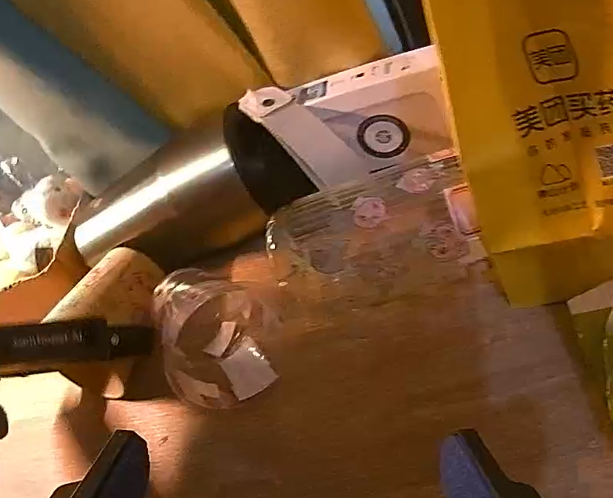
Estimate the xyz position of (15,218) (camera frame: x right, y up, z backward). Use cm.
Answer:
(-24.9, 3.3, -36.4)

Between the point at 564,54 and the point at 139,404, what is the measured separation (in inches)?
11.21

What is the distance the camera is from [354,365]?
0.23m

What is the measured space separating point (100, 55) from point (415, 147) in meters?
0.20

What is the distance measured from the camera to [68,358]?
0.712ft

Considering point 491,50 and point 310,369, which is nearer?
point 491,50

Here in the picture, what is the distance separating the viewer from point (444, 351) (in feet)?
0.71

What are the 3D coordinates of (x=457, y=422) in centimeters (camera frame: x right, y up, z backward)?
(6.5, -7.2, -19.0)

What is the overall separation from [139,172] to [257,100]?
3.94 inches

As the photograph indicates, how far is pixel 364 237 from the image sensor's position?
8.82 inches

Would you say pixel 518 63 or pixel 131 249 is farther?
pixel 131 249

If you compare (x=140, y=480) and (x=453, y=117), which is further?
(x=453, y=117)

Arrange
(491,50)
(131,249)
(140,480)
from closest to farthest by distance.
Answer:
(140,480), (491,50), (131,249)

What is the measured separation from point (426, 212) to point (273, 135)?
11.1cm

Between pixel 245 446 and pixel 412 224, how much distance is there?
5.29 inches

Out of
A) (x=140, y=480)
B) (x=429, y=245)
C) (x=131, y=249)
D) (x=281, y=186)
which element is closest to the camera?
(x=140, y=480)

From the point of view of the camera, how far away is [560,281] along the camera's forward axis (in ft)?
0.63

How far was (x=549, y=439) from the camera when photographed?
0.17m

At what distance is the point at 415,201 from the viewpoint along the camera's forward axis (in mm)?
214

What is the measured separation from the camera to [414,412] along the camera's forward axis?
20.2 centimetres

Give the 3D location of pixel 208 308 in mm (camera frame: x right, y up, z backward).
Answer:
(-47, -28, -229)

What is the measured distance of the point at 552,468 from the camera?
158 mm

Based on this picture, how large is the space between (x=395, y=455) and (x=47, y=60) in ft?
0.99
